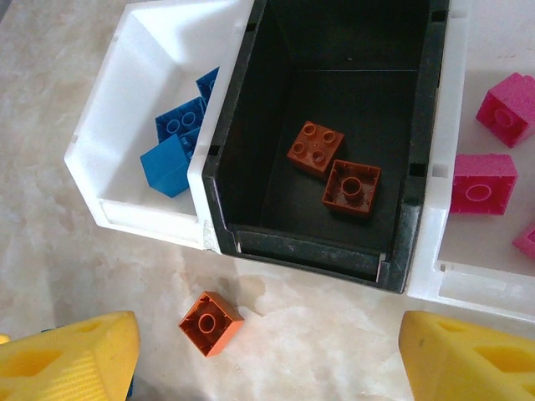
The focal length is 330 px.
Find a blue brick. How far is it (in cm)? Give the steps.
Pixel: (182, 119)
Edges: (175, 109), (186, 132)
Size in the image = √((186 - 175)² + (132 - 109)²) = 25 px
Physical size ≈ 2.3 cm
Depth = focal length × physical size / size in the image = 330 × 2.3 / 25 = 30.4 cm
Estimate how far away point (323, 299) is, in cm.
22.8
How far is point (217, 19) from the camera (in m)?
0.248
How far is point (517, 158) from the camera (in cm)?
21.0
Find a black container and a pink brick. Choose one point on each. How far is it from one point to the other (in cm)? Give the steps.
Black container: pixel (348, 66), depth ≈ 26.5 cm
Pink brick: pixel (483, 177), depth ≈ 18.3 cm
Gap across the image ≈ 11.2 cm
Depth gap = 26.5 - 18.3 = 8.2 cm
Total distance = √(gap across the image² + depth gap²) = √(11.2² + 8.2²) = 13.9 cm
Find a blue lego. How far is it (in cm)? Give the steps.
Pixel: (165, 163)
Edges: (157, 146), (178, 193)
Size in the image = √((178 - 157)² + (193 - 146)²) = 51 px
Physical size ≈ 4.3 cm
Depth = focal length × physical size / size in the image = 330 × 4.3 / 51 = 27.8 cm
